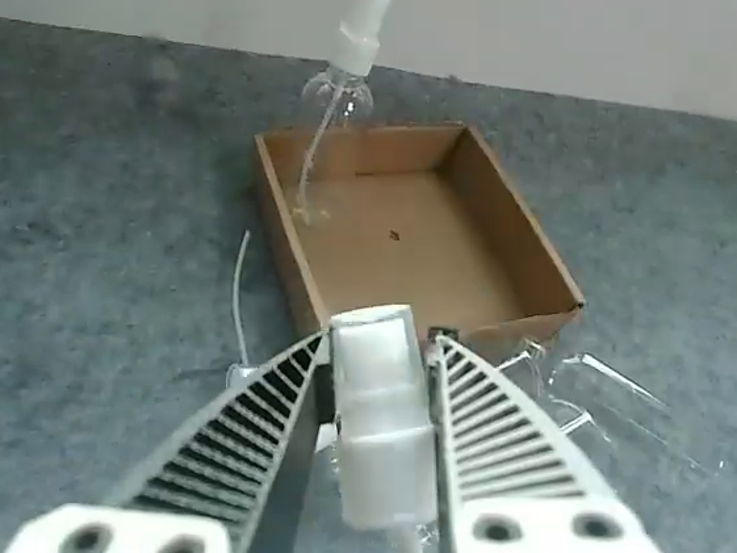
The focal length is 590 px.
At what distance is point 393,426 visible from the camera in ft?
0.365

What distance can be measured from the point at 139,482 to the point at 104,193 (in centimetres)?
29.6

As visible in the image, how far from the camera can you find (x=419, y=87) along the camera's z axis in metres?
0.475

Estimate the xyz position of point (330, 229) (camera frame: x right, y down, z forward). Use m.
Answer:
(-0.024, -0.029, 0.366)

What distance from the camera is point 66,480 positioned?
9.93 inches

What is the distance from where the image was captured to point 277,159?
1.174 ft

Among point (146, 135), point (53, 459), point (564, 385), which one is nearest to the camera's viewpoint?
point (53, 459)

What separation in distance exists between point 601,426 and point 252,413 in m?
0.278

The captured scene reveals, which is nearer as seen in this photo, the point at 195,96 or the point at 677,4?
the point at 195,96

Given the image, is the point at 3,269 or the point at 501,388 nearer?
the point at 501,388

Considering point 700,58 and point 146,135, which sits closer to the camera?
point 146,135

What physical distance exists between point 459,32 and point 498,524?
1.530 feet

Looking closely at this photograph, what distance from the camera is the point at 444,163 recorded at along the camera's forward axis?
1.390 feet

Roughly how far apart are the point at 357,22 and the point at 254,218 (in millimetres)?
134

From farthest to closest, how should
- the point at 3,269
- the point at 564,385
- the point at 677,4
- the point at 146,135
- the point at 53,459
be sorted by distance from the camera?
the point at 677,4 → the point at 146,135 → the point at 564,385 → the point at 3,269 → the point at 53,459

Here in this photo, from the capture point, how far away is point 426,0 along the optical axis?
0.451 metres

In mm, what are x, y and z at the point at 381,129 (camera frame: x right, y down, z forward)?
(8, -95, 380)

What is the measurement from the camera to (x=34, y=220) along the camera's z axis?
0.321 meters

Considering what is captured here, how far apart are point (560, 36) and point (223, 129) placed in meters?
0.287

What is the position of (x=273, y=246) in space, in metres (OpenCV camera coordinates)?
(-0.055, -0.017, 0.339)

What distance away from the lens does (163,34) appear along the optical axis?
0.447m

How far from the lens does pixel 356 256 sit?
0.359 meters

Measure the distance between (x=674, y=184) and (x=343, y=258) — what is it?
11.43 inches
